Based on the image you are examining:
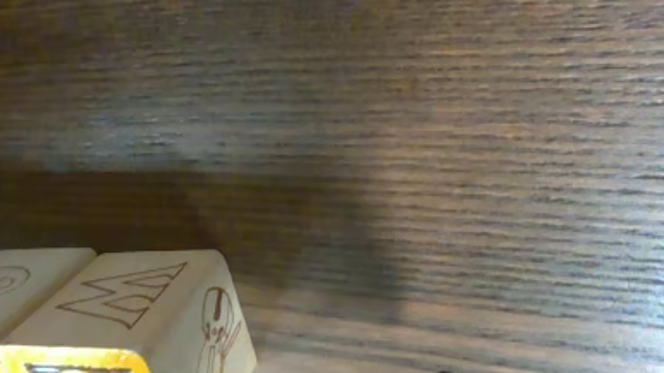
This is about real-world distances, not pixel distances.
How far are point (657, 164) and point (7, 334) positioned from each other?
0.363 feet

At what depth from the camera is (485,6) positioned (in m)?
0.08

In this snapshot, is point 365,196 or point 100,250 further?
point 100,250

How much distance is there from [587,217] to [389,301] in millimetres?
40

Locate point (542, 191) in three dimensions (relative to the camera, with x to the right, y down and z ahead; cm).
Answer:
(3.5, 0.1, 9.1)

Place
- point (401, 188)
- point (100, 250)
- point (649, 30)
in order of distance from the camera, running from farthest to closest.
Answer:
point (100, 250)
point (401, 188)
point (649, 30)

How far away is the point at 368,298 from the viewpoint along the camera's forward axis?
10.9cm

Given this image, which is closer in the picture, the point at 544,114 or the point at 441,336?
the point at 544,114

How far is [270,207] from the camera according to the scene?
10.6cm

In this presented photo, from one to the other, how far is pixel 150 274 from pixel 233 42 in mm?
47

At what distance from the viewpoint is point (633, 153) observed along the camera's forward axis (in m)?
0.09

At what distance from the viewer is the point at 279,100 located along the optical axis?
0.316 feet

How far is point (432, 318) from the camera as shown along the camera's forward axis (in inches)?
4.23

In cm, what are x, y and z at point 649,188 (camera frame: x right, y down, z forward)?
(5.0, 0.0, 8.6)

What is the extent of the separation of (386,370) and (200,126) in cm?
6.3

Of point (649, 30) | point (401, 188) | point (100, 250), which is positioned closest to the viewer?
point (649, 30)

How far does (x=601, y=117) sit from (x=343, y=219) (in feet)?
0.15

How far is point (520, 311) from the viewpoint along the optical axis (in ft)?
0.33

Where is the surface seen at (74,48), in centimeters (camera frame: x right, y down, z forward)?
(-4.6, -2.5, 10.2)

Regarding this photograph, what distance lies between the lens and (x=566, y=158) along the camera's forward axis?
88 millimetres

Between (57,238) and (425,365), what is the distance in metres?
0.08

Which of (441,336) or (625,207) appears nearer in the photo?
(625,207)

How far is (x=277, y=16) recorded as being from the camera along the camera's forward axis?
90 mm
